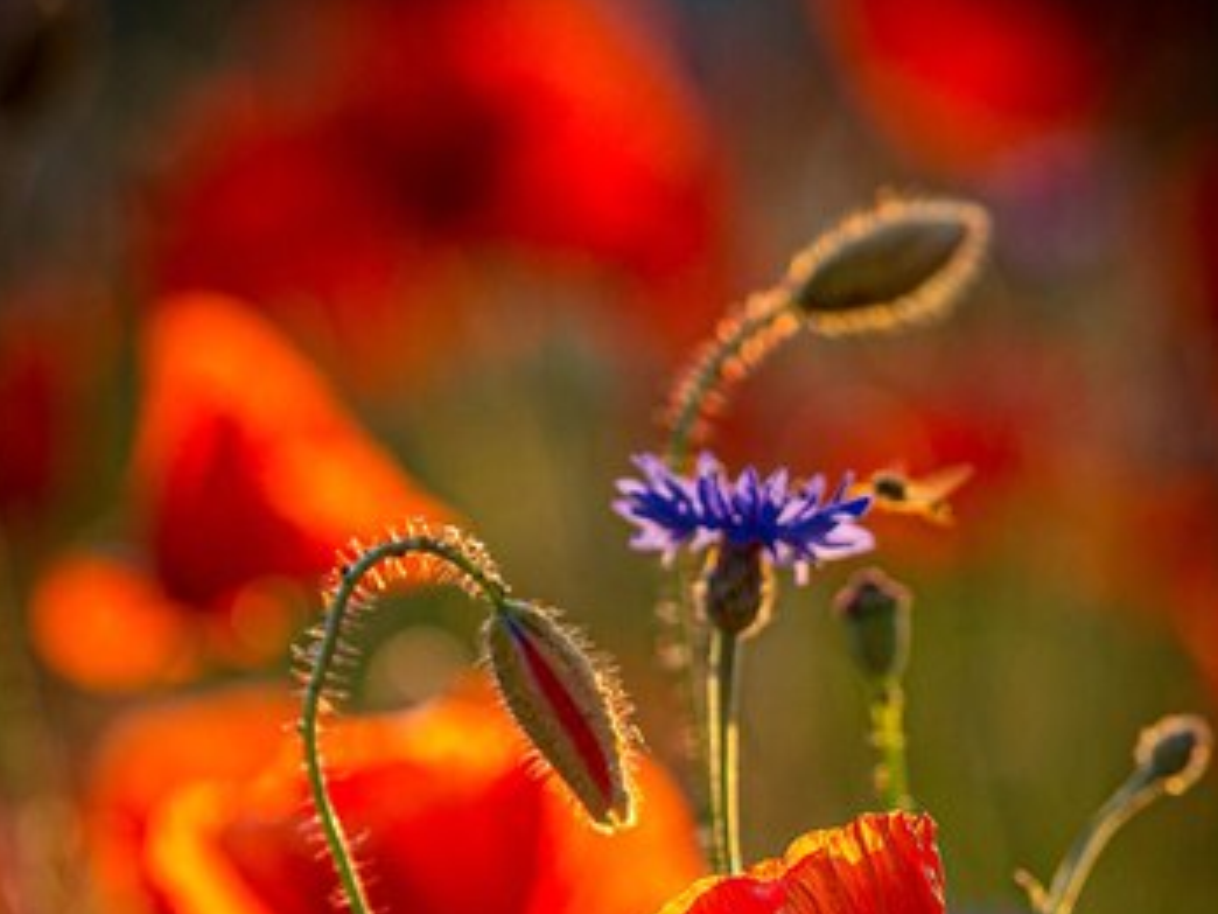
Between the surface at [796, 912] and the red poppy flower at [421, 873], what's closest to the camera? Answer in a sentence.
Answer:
Depth-wise, of the surface at [796, 912] and the red poppy flower at [421, 873], the nearer is the surface at [796, 912].
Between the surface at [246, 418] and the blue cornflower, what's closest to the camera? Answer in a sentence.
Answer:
Depth-wise, of the surface at [246, 418] and the blue cornflower, the nearer is the blue cornflower.
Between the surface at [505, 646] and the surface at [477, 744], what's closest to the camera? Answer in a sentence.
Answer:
Depth-wise, of the surface at [505, 646] and the surface at [477, 744], the nearer is the surface at [505, 646].
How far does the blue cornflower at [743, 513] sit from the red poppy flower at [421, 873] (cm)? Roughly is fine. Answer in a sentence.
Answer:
A string stretched from the red poppy flower at [421, 873] to the blue cornflower at [743, 513] would measure 12cm.
